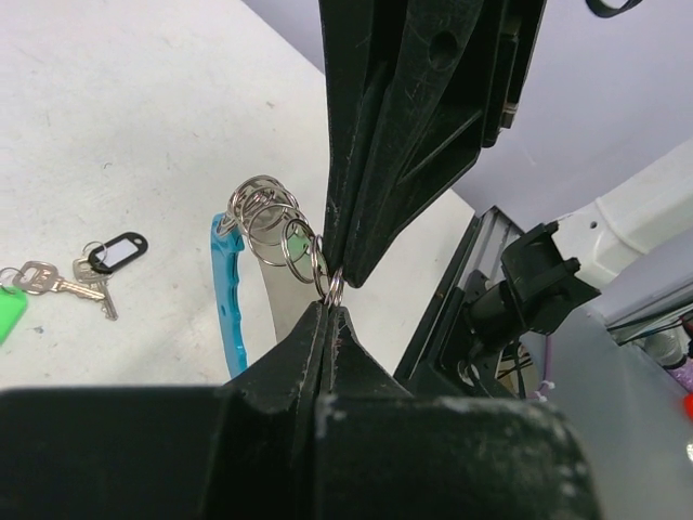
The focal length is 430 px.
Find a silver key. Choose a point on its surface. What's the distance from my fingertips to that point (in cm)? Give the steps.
Where the fingertips would meet: pixel (329, 314), depth ≈ 14.9 cm
Silver key: pixel (82, 271), depth ≈ 30.1 cm
Ahead = object depth - fingertip depth = 30.1 - 14.9 = 15.2 cm
Right of the fingertips ≈ -18.2 cm
Down from the fingertips ≈ -1.3 cm
Distance = √(ahead² + right² + down²) = √(15.2² + (-18.2)² + (-1.3)²) = 23.7 cm
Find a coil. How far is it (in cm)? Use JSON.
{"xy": [267, 217], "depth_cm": 15.8}
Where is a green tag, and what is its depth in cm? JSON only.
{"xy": [17, 297], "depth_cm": 26.8}
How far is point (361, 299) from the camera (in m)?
0.440
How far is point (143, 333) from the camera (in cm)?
30.1
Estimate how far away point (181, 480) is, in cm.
3.0
